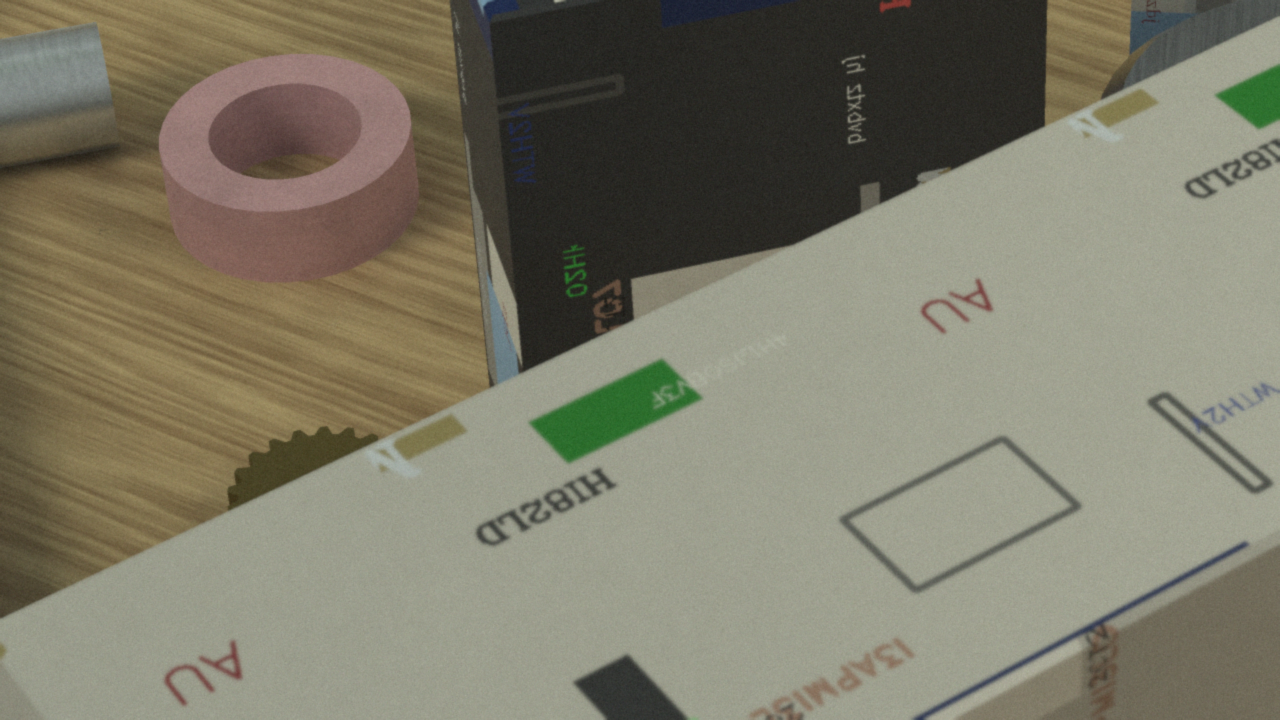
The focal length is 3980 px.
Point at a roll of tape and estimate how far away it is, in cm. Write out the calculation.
Location: (297, 210)
Opposite edges: (165, 182), (414, 153)
Size in pixels = √((414 - 165)² + (182 - 153)²) = 251 px
Real size ≈ 5.2 cm
Depth = focal length · real size / size in pixels = 3980 · 5.2 / 251 = 82.5 cm
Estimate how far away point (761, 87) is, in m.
0.622
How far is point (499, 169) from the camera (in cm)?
62.3
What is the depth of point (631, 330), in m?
0.365
